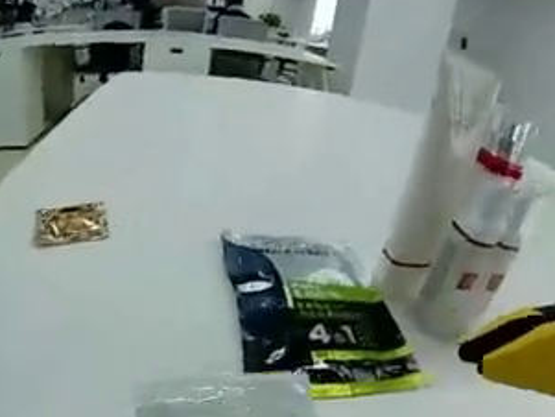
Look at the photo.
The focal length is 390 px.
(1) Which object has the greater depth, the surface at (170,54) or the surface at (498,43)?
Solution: That's the surface at (498,43).
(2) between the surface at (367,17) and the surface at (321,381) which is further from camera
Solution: That would be the surface at (367,17).
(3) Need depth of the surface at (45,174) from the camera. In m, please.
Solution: The depth is 0.37 metres.
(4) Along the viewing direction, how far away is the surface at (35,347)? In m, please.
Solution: Roughly 0.18 metres from the viewpoint.
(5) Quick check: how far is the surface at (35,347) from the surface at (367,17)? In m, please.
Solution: 2.75 metres or so.
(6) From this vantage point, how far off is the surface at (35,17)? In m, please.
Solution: Its depth is about 3.93 metres.
